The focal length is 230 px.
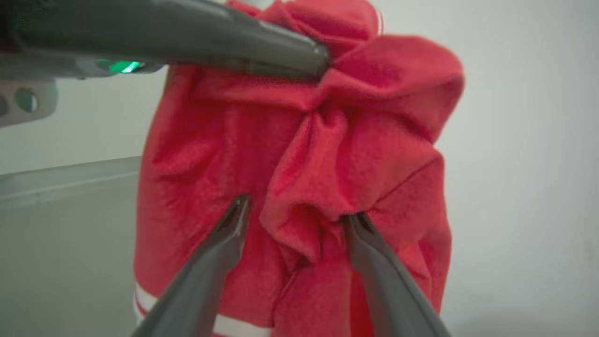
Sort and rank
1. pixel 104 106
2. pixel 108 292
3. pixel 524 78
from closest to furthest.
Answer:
pixel 524 78
pixel 108 292
pixel 104 106

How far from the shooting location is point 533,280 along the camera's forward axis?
16.83 inches

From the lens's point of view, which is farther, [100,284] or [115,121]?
[115,121]

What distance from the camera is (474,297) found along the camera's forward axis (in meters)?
0.51

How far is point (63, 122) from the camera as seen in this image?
1.927 ft

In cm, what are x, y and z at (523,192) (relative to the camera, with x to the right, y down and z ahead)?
(43.1, 1.1, 41.6)

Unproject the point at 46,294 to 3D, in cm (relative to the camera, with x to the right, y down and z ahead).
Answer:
(-48.4, 20.9, 40.7)

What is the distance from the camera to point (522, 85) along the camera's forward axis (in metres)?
0.39

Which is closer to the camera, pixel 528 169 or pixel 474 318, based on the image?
pixel 528 169

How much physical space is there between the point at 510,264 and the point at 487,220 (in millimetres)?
101

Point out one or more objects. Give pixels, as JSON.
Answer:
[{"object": "clothing", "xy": [327, 141]}]

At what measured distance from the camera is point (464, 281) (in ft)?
1.71

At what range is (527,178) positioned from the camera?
40.8cm

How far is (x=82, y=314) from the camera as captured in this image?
42.5 centimetres

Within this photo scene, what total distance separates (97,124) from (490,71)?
97.4 centimetres

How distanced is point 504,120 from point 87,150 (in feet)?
3.41

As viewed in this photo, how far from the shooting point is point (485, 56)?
41.4 cm

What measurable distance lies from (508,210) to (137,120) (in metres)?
0.99
